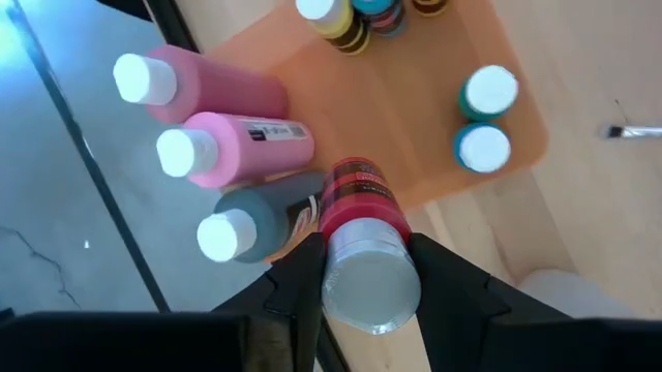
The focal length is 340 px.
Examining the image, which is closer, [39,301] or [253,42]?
[253,42]

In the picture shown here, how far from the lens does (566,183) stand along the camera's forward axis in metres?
0.28

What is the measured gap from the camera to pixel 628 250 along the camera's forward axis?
0.885 feet

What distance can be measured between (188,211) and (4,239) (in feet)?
4.21

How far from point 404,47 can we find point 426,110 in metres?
0.06

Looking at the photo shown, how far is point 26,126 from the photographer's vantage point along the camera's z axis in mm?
1661

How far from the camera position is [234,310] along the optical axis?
58 mm

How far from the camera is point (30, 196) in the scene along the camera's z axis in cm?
173.9

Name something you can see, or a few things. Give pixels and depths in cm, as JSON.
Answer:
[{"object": "orange tray", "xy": [414, 115], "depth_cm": 30.3}, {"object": "grey bottle", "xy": [260, 218], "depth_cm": 20.7}]

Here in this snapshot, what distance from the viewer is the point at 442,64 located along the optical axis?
28.9cm

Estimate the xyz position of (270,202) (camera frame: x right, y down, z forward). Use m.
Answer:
(-0.041, 0.008, 0.215)

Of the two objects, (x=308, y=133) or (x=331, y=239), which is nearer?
(x=331, y=239)

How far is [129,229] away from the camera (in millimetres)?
1570

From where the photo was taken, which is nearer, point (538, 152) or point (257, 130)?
point (257, 130)

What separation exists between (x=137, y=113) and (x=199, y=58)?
147.3 cm

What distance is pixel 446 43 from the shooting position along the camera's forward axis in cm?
28.6

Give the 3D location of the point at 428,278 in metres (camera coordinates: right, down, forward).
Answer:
(0.024, 0.022, 0.084)

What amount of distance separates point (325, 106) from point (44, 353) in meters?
0.31
